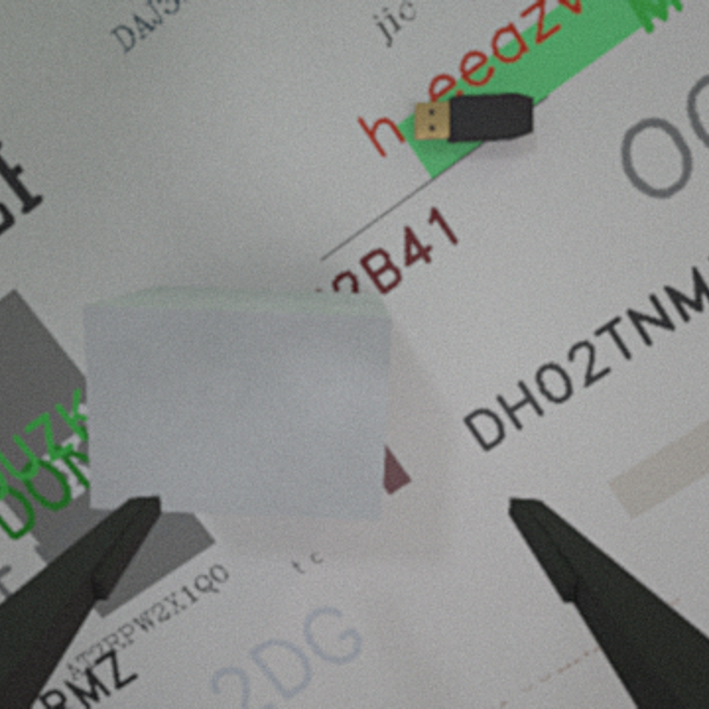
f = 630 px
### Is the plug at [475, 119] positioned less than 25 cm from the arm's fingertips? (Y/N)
Y

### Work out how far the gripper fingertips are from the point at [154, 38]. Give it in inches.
Looks like 7.3 in.

